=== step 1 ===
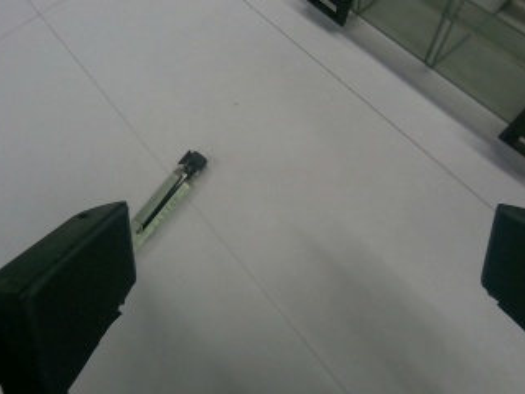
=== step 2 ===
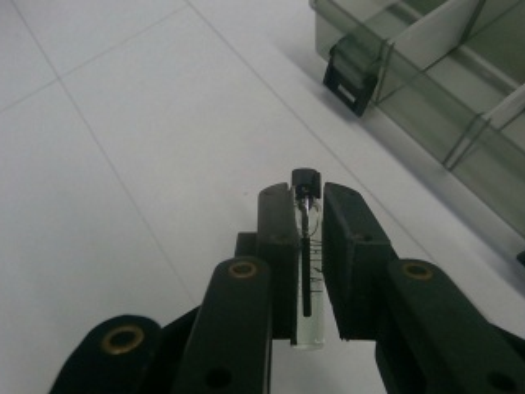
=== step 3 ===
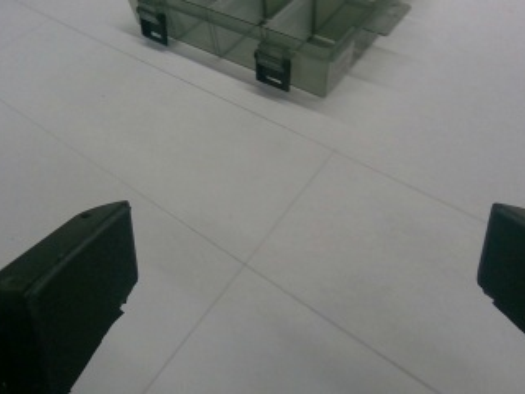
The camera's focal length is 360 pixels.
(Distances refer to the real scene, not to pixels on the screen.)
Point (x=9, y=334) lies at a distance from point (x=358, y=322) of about 5.7 inches.
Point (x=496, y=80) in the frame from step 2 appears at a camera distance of 7.0 inches.
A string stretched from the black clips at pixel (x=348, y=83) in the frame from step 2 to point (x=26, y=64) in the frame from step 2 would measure 7.7 inches.
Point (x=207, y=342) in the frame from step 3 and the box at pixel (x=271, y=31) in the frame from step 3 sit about 7.4 inches from each other.
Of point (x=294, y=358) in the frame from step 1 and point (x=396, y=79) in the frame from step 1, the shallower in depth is point (x=294, y=358) in the frame from step 1.
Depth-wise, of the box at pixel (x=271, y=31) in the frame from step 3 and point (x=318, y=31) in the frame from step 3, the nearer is the box at pixel (x=271, y=31) in the frame from step 3.
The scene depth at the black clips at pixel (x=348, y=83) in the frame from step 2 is 6.7 inches.
